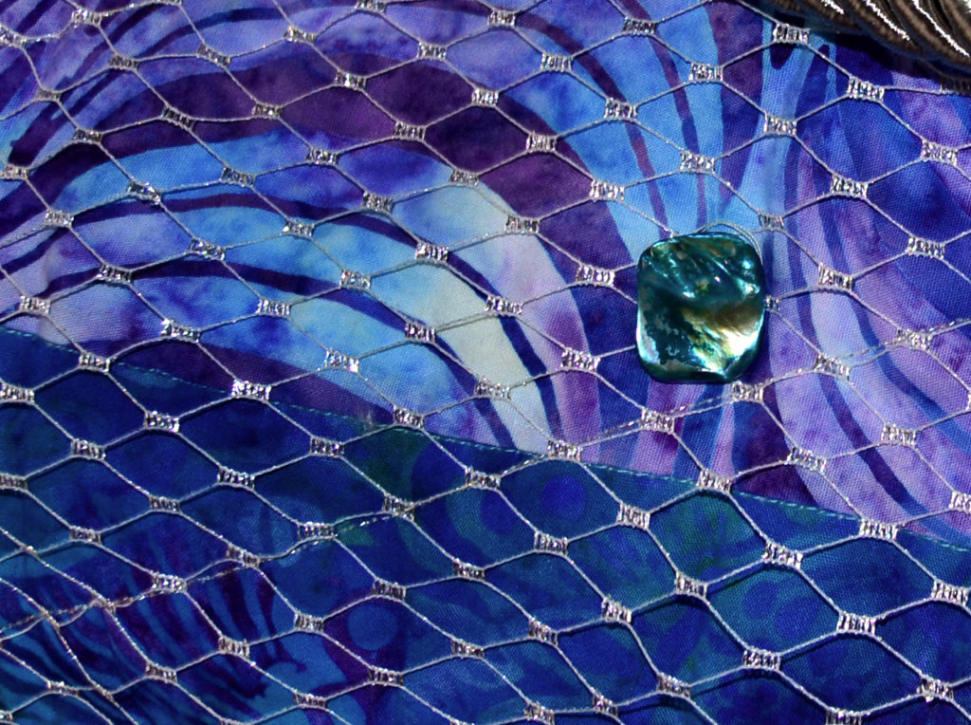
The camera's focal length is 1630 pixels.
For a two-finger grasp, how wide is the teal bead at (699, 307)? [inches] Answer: 0.6 inches.
